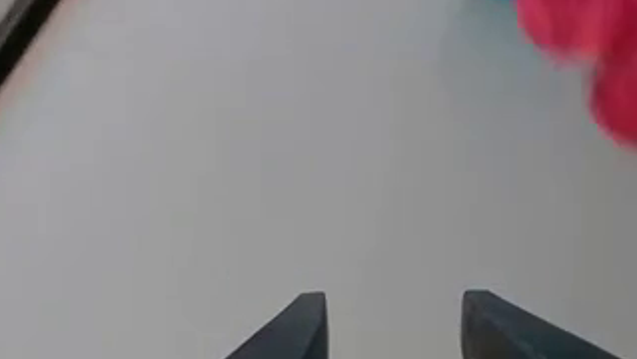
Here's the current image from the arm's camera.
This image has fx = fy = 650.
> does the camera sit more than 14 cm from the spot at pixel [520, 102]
Yes
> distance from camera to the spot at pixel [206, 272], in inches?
13 in
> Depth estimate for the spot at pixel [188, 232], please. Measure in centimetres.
34 cm
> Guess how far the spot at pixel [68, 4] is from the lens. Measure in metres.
0.49 m
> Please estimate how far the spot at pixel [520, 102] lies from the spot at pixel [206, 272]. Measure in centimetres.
18 cm
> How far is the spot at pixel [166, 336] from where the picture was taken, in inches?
12 in
